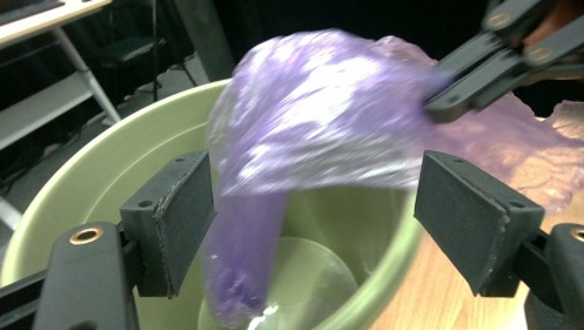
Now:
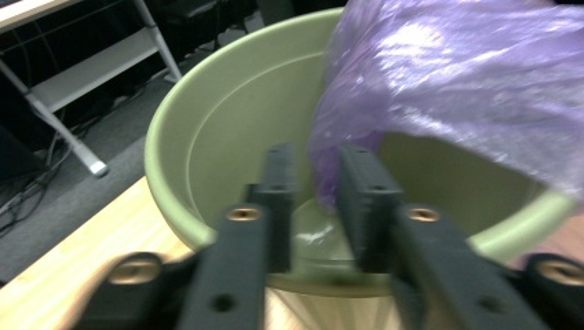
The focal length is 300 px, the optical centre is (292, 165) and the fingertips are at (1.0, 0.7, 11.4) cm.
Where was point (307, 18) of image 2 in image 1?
[204, 88]
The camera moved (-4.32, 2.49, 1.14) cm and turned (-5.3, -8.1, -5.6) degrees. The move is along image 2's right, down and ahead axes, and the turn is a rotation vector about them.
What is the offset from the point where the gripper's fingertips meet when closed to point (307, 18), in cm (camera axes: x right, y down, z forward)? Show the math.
Match in image 1: (204, 88)
Lens distortion: small
With the camera's turn undone = (204, 88) rotated by (5.3, 8.1, 5.6) degrees = (256, 54)
Shift in x = 256 - 307 = -51 px
Pixels from centre = 256 - 292 = -36 px
Depth = (focal length * move right - pixels from centre * move ahead) / shift = (300 * (-4.32) - (-36) * 1.14) / (-51) = (-1296 - (-41.04)) / (-51) = -1254.96 / (-51) = 24.6 cm
Right of the camera = (x - centre x) * depth / focal length = (307 - 292) * 24.6 / 300 = 1.2 cm
Down from the camera = (y - centre y) * depth / focal length = (18 - 165) * 24.6 / 300 = -12.1 cm
Offset = (right, down, depth) - fingertips = (1.2, -12.1, 24.6) - (1.0, 0.7, 11.4) = (0.2, -12.8, 13.2) cm
Would the fingertips close on that exact spot? no
